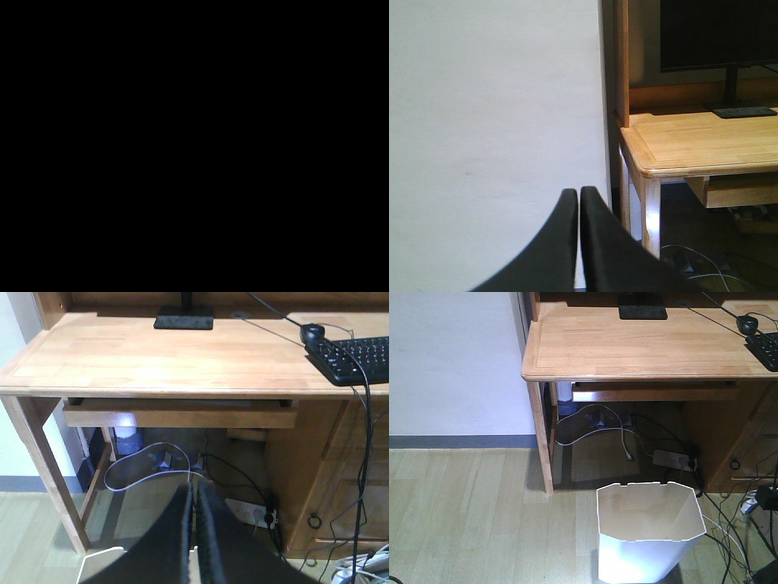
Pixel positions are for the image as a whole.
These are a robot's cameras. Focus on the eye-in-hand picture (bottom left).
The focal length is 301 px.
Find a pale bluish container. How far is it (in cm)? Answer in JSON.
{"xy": [126, 434], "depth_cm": 148.9}
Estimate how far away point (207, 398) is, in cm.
64.5
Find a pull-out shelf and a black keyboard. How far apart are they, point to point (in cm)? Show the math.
Pull-out shelf: at (179, 412), depth: about 67.6 cm
Black keyboard: at (358, 355), depth: about 67.5 cm
Offset in the image plane: about 41.7 cm
Depth offset = 67.6 - 67.5 = 0.1 cm
Distance = sqrt(offset in the image plane^2 + depth offset^2) = sqrt(41.7^2 + 0.1^2) = 41.7 cm
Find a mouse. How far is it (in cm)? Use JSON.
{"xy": [312, 333], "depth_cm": 77.6}
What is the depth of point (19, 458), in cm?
120.2
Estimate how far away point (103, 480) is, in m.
1.390
